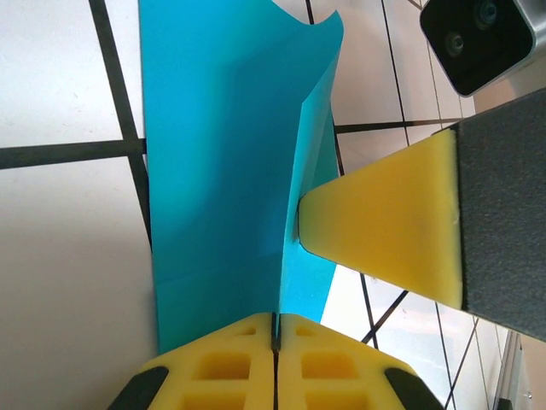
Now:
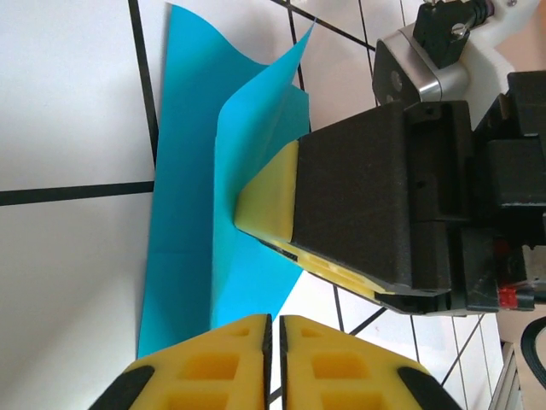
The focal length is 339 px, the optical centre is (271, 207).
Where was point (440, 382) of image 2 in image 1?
[461, 357]
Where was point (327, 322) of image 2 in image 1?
[355, 312]
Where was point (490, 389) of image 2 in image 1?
[500, 356]
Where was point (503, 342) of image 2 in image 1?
hidden
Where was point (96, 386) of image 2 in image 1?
out of view
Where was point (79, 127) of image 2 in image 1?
out of view
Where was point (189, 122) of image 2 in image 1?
[168, 53]
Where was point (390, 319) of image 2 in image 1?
[415, 297]
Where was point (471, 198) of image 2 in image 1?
out of view
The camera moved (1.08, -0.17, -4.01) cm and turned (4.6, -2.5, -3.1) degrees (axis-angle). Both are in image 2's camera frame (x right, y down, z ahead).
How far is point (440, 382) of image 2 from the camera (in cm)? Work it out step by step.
Same point in image 1: (461, 357)
Lens distortion: small
Corrected for the turn = (461, 357) rotated by (-4.6, 2.5, 3.1) degrees = (480, 407)
Disparity in x = 480 - 440 = 40 px
Pixels from centre = 480 - 271 = 209 px
Depth = (focal length * move right - pixels from centre * move ahead) / disparity = (339 * 1.08 - 209 * (-4.01)) / 40 = (366.12 - (-838.09)) / 40 = 1204.21 / 40 = 30.1 cm
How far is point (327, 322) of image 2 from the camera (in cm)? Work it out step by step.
Same point in image 1: (355, 312)
Lens distortion: small
Corrected for the turn = (355, 312) rotated by (-4.6, 2.5, 3.1) degrees = (367, 349)
Disparity in x = 367 - 327 = 40 px
Pixels from centre = 367 - 271 = 96 px
Depth = (focal length * move right - pixels from centre * move ahead) / disparity = (339 * 1.08 - 96 * (-4.01)) / 40 = (366.12 - (-384.96)) / 40 = 751.08 / 40 = 18.8 cm
